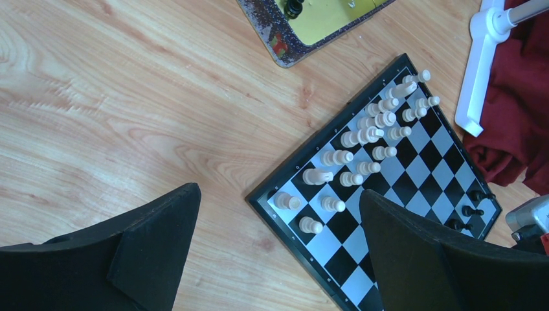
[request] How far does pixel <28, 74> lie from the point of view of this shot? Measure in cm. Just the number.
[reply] 22.5
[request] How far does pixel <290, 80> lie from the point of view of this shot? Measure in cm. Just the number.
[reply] 31.3
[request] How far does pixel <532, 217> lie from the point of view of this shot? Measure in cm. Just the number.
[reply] 18.7
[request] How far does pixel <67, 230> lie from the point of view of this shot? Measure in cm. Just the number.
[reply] 22.8
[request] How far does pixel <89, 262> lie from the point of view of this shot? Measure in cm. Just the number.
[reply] 6.5
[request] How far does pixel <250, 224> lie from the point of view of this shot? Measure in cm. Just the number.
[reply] 28.6
